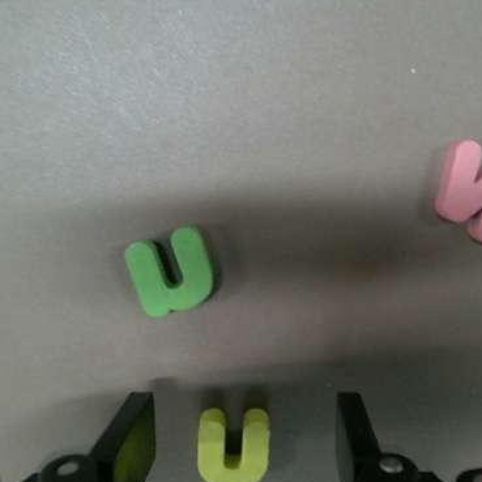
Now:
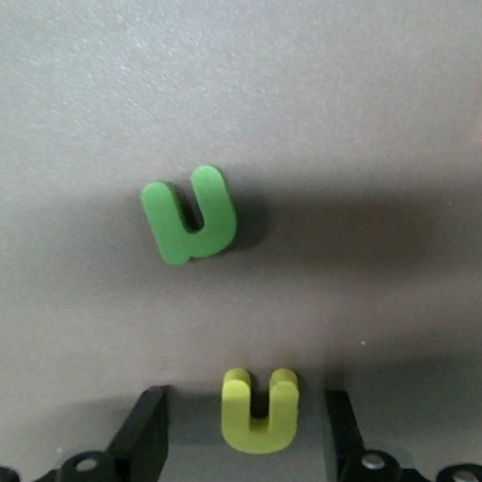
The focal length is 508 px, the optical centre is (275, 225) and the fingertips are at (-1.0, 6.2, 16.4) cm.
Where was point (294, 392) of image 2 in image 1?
[265, 431]
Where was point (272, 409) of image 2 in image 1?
[245, 447]
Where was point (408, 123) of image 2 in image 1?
[369, 185]
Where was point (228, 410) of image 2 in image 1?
[203, 449]
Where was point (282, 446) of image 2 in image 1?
[255, 480]
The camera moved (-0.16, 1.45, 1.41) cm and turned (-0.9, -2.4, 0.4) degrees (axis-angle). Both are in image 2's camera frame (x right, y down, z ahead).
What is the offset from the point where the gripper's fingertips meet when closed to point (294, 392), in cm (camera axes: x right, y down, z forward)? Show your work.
Match in image 1: (265, 431)
Lens distortion: small
Corrected for the turn = (265, 431) rotated by (0.9, 2.4, -0.4) degrees = (288, 422)
Shift in y = 422 - 392 = 30 px
Pixels from centre = 422 - 225 = 197 px
Depth = (focal length × move down - pixels from centre × move ahead) / shift = (508 × 1.45 - 197 × 1.41) / 30 = (736.6 - 277.77) / 30 = 458.83 / 30 = 15.3 cm
Right of the camera = (x - centre x) × depth / focal length = (294 - 275) × 15.3 / 508 = 0.6 cm
Down from the camera = (y - centre y) × depth / focal length = (392 - 225) × 15.3 / 508 = 5.0 cm
Offset = (right, down, depth) - fingertips = (0.6, 5.0, 15.3) - (-1.0, 6.2, 16.4) = (1.6, -1.2, -1.1) cm
Would closing now pinch that exact spot? maybe
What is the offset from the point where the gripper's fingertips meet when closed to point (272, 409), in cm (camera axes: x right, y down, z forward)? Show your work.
Match in image 1: (245, 447)
Lens distortion: small
Corrected for the turn = (245, 447) rotated by (0.9, 2.4, -0.4) degrees = (268, 437)
Shift in y = 437 - 409 = 28 px
Pixels from centre = 437 - 225 = 212 px
Depth = (focal length × move down - pixels from centre × move ahead) / shift = (508 × 1.45 - 212 × 1.41) / 28 = (736.6 - 298.92) / 28 = 437.68 / 28 = 15.6 cm
Right of the camera = (x - centre x) × depth / focal length = (272 - 275) × 15.6 / 508 = -0.1 cm
Down from the camera = (y - centre y) × depth / focal length = (409 - 225) × 15.6 / 508 = 5.7 cm
Offset = (right, down, depth) - fingertips = (-0.1, 5.7, 15.6) - (-1.0, 6.2, 16.4) = (0.9, -0.5, -0.8) cm
Would closing now pinch that exact spot? yes
